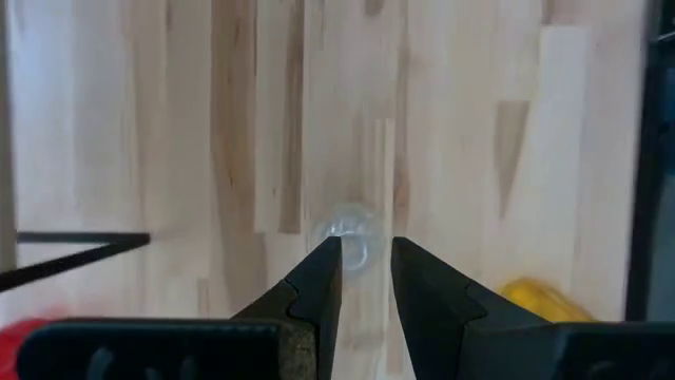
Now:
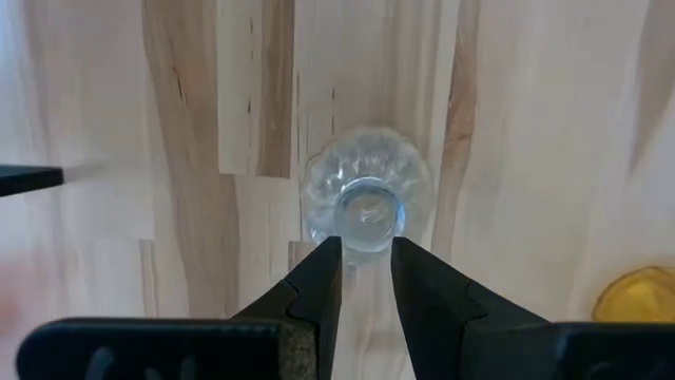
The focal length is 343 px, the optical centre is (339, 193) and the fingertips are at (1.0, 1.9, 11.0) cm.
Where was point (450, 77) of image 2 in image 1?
[393, 170]
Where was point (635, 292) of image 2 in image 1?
[515, 295]
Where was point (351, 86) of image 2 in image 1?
[335, 175]
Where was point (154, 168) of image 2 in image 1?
[211, 230]
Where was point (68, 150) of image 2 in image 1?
[155, 221]
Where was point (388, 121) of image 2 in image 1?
[358, 198]
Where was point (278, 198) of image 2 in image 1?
[292, 248]
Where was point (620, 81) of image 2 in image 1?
[487, 167]
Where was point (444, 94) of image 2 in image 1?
[390, 180]
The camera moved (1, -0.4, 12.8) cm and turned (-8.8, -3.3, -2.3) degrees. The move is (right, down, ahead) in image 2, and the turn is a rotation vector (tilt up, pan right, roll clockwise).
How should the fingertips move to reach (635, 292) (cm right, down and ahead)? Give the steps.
Same point in image 1: (515, 295)
Lens distortion: small
With the camera's turn undone = (515, 295) rotated by (8.8, 3.3, 2.3) degrees = (531, 249)
Disparity in x = 531 - 635 = -104 px
Pixels from centre = 531 - 339 = 192 px
Depth = (focal length × move right - pixels from centre × move ahead) / disparity = (343 × 1 - 192 × 12.8) / (-104) = (343 - 2457.6) / (-104) = -2114.6 / (-104) = 20.3 cm
Right of the camera ≈ 17.8 cm
Down from the camera ≈ 6.0 cm
From the fingertips = (right, down, depth) - fingertips = (17.8, 6.0, 20.3) - (1.0, 1.9, 11.0) = (16.8, 4.1, 9.3) cm
Between the fingers? no
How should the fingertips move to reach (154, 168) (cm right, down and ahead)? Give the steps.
Same point in image 1: (211, 230)
Lens distortion: small
With the camera's turn undone = (211, 230) rotated by (8.8, 3.3, 2.3) degrees = (233, 172)
Disparity in x = 233 - 154 = 79 px
Pixels from centre = 233 - 339 = -106 px
Depth = (focal length × move right - pixels from centre × move ahead) / disparity = (343 × 1 - (-106) × 12.8) / 79 = (343 - (-1356.8)) / 79 = 1699.8 / 79 = 21.5 cm
Right of the camera = (x - centre x) × depth / focal length = (154 - 339) × 21.5 / 343 = -11.6 cm
Down from the camera = (y - centre y) × depth / focal length = (168 - 193) × 21.5 / 343 = -1.6 cm
From the fingertips = (right, down, depth) - fingertips = (-11.6, -1.6, 21.5) - (1.0, 1.9, 11.0) = (-12.6, -3.5, 10.5) cm
Between the fingers? no
